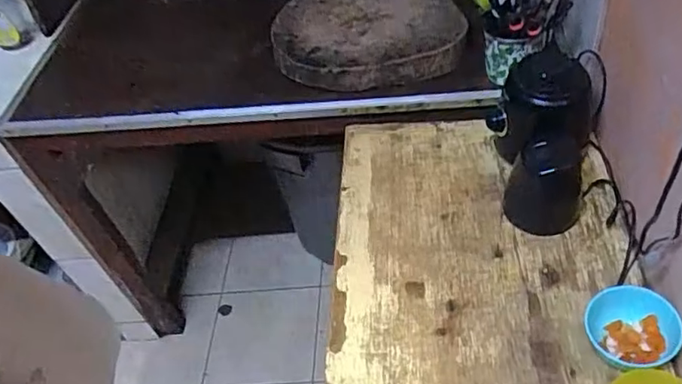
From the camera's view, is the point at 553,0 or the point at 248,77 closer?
the point at 553,0

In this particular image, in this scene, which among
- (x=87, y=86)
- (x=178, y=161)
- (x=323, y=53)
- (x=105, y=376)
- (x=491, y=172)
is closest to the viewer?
(x=105, y=376)

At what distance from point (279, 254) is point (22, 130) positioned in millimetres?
841

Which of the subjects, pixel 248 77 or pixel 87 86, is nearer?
pixel 248 77

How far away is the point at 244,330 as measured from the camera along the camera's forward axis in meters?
1.733

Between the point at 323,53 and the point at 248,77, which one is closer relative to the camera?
the point at 323,53

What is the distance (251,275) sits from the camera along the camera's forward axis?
184.4cm

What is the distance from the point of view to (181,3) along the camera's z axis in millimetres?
1478

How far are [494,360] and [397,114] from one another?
516 mm

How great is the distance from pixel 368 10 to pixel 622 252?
0.702 metres

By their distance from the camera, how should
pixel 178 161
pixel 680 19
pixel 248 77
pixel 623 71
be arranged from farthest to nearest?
pixel 178 161
pixel 248 77
pixel 623 71
pixel 680 19

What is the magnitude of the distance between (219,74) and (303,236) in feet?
1.938

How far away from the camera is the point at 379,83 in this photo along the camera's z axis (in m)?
1.111

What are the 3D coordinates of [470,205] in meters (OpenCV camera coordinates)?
(0.210, 0.023, 0.915)

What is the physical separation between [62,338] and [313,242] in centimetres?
148.2

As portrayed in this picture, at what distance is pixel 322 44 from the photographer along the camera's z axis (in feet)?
3.727

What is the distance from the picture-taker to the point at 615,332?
72.1 cm

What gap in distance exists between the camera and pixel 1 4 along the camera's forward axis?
1375 mm

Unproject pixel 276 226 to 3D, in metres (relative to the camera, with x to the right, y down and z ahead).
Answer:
(-0.194, 0.109, 1.882)

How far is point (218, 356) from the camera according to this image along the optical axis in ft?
5.516

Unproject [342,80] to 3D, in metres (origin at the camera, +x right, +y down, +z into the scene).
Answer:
(0.007, -0.210, 1.108)

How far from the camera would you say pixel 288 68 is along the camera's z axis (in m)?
1.135

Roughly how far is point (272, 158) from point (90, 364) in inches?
41.71
